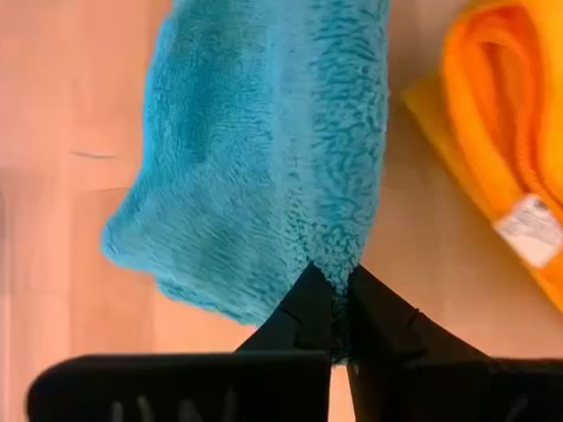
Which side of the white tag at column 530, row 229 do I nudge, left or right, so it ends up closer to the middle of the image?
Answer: right
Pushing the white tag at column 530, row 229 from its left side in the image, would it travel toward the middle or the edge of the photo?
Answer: the edge
